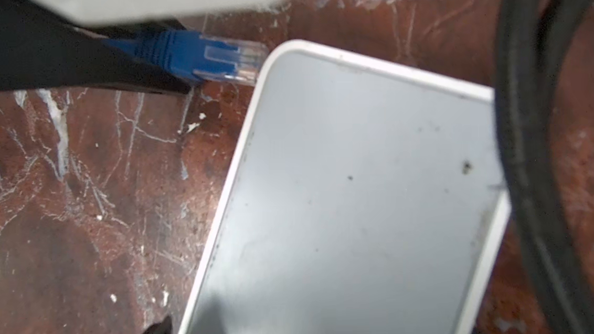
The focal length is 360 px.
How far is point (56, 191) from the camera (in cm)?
15.8
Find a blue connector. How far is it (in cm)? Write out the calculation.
Location: (194, 56)
Endpoints: (180, 77), (189, 30)
Span in the image = √((189 - 180)² + (77 - 30)²) = 48 px
True span ≈ 1.4 cm
Depth = focal length × true span / span in the image = 360 × 1.4 / 48 = 10.5 cm
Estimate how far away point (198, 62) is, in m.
0.11
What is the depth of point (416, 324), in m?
0.08
